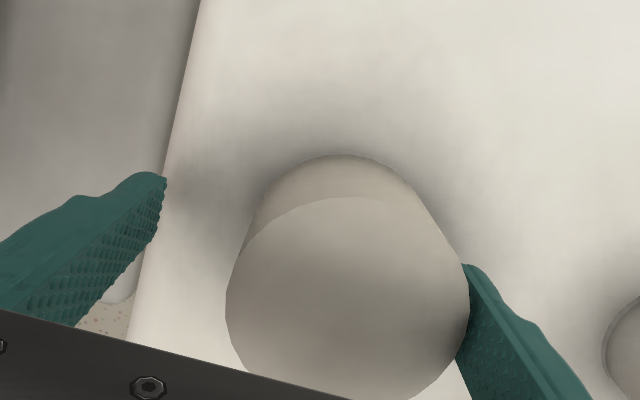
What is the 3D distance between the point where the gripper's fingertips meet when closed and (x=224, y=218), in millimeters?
44

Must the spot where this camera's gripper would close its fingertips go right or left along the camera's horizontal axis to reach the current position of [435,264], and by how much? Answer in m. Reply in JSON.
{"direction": "right", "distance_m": 0.038}

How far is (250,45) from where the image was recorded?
187mm

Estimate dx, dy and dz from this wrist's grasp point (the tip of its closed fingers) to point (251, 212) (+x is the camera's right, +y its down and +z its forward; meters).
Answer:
(-0.024, -0.013, 0.022)

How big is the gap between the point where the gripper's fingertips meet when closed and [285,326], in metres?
0.04

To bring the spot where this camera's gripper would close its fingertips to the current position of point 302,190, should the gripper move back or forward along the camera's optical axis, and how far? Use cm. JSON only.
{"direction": "back", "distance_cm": 2.6}

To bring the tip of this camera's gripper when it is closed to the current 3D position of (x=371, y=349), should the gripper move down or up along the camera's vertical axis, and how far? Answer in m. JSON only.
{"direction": "down", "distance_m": 0.027}

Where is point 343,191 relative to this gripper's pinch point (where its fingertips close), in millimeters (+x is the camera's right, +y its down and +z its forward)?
(12, -21, -36)

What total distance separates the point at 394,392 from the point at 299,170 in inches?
3.35

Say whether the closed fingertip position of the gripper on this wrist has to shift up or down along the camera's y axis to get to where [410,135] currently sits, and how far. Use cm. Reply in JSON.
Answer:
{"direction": "up", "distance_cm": 4.4}

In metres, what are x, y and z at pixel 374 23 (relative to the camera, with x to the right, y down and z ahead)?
(0.020, -0.066, 0.185)

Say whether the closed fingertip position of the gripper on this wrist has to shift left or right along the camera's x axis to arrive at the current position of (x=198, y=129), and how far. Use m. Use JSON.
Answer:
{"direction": "left", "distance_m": 0.044}

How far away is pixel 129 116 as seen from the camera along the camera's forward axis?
1.01 m

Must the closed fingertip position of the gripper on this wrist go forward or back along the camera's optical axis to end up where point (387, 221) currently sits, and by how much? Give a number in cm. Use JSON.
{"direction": "back", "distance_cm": 4.3}

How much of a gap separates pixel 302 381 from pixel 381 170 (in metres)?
0.08

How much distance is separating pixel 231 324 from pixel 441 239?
69 mm

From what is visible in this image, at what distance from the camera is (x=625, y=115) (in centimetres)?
19.5

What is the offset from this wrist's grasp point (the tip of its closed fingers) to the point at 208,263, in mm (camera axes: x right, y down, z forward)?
(-43, 9, 29)

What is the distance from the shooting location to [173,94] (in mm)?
1032

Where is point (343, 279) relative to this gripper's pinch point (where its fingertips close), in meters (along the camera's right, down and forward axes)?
(0.012, 0.005, -0.040)
